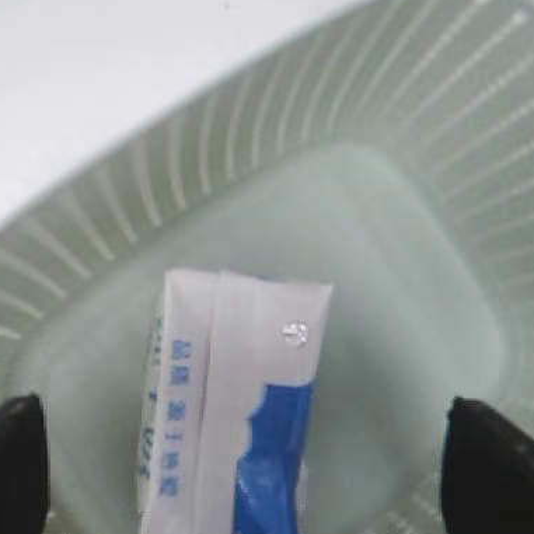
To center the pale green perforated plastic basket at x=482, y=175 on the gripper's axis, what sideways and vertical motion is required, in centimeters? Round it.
9 cm to the right, then 2 cm up

